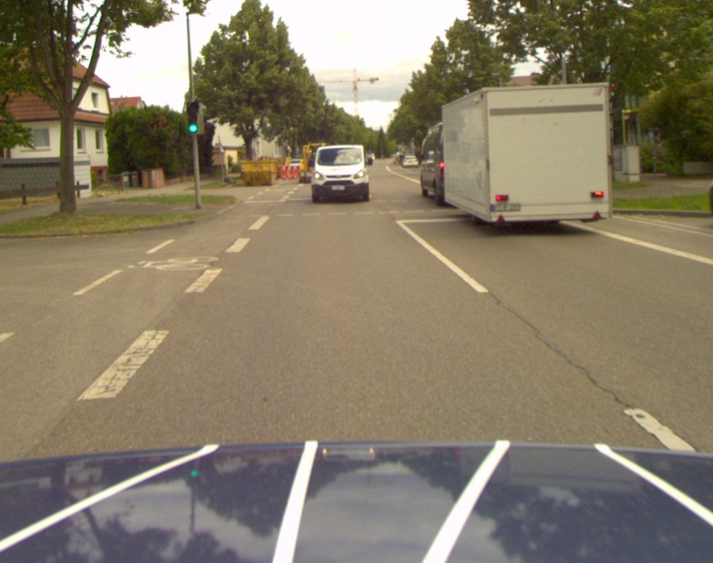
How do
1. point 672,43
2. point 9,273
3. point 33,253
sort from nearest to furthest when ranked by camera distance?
point 9,273
point 33,253
point 672,43

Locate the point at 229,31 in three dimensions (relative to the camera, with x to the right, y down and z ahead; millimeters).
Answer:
(-9820, -18980, 39995)

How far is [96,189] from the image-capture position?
26438mm

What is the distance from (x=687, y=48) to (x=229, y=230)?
55.1 ft

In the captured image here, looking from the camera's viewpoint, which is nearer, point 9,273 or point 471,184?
point 9,273

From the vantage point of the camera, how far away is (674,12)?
656 inches

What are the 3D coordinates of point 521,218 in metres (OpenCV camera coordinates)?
(2.76, -1.12, 9.90)

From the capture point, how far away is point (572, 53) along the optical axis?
20.0 meters

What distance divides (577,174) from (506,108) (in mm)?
1699

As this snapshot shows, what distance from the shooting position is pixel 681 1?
19.2 meters

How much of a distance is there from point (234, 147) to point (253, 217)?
44.6m

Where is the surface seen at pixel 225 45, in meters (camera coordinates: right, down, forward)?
(-10.09, -17.75, 39.82)

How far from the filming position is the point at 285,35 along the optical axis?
128 feet

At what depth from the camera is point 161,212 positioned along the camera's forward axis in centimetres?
1698

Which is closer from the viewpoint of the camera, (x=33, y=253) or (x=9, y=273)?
(x=9, y=273)

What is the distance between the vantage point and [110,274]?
854 centimetres

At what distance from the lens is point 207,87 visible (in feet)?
128

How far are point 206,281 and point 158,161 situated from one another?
25725mm

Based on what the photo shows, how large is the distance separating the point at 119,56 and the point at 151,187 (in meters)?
16.0

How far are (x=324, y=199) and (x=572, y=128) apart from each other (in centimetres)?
1242

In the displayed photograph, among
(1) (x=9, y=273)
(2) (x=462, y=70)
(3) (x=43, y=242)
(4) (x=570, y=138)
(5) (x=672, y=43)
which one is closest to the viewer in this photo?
(1) (x=9, y=273)

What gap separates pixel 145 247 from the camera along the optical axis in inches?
434

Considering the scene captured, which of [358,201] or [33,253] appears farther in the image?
[358,201]
